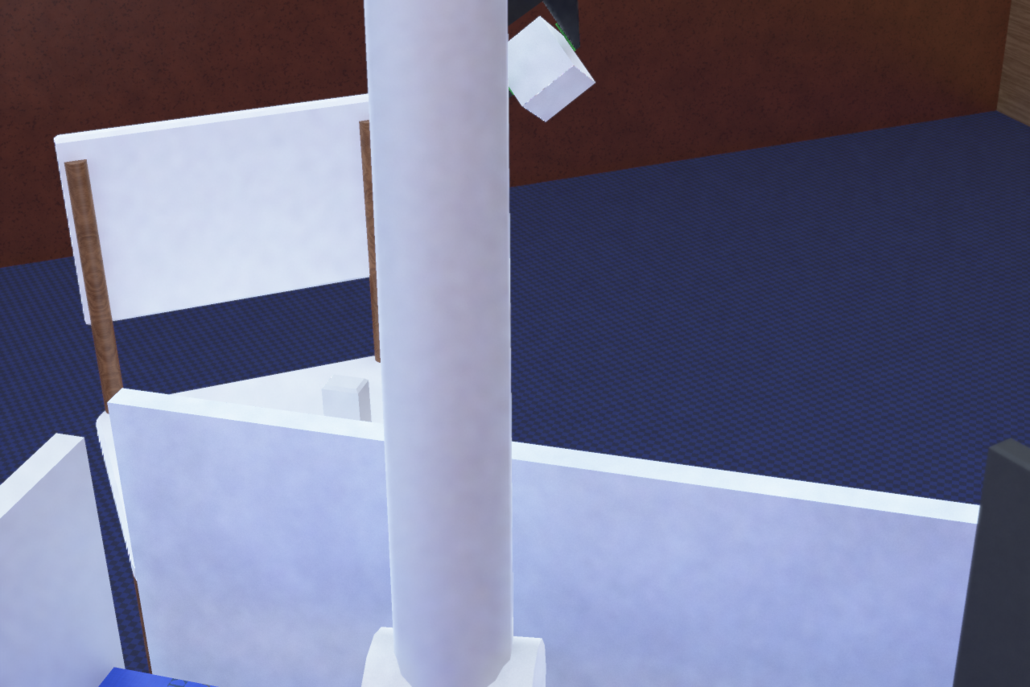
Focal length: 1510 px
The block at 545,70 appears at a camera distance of 106 cm.
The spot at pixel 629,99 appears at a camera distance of 398 cm.
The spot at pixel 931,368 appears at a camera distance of 305 cm.
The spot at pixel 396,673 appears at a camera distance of 79 cm.
